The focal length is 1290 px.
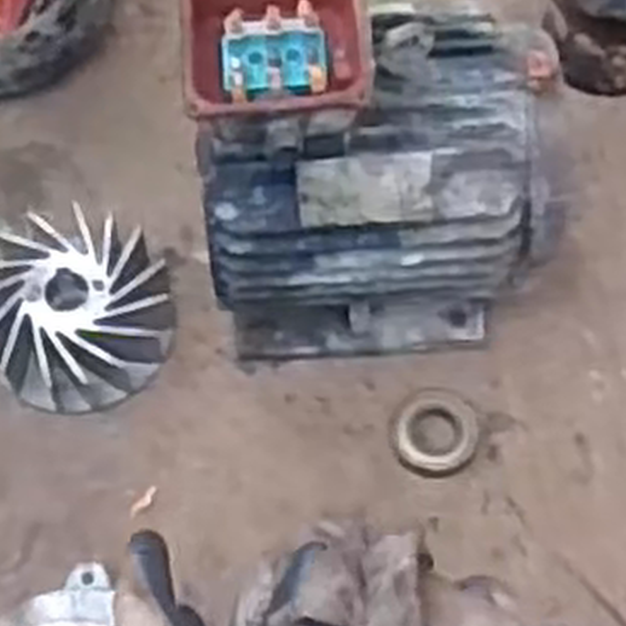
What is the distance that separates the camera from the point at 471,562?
0.849 meters

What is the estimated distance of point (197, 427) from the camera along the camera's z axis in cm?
88.9

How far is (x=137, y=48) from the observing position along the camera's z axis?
102.8 centimetres

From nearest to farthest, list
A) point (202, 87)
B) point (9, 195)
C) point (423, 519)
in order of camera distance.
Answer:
1. point (202, 87)
2. point (423, 519)
3. point (9, 195)

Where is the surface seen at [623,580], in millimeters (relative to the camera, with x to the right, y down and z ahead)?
(200, 173, 845)

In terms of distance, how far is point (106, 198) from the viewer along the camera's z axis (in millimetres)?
951

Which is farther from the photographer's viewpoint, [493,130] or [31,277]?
[31,277]

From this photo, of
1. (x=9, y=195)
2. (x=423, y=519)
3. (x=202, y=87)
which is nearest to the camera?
(x=202, y=87)

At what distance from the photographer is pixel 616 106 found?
1011 millimetres

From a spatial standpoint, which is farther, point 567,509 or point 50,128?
point 50,128

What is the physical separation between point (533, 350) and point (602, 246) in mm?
97

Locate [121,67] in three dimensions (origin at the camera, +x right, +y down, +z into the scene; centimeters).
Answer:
(-15.0, -19.3, 101.9)

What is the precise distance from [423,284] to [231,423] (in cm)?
17.3

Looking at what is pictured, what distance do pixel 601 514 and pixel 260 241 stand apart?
0.296 meters

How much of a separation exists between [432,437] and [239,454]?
0.131 m

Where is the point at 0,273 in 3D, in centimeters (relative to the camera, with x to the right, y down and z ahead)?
(-21.6, -2.7, 88.3)

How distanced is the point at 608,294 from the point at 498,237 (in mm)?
165

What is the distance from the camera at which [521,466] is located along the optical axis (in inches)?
34.39

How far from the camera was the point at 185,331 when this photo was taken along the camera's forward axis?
3.020 ft

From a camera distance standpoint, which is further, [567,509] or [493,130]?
[567,509]

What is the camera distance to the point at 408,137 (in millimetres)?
781

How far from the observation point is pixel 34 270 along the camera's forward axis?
34.48 inches

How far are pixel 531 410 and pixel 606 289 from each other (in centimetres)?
11.0
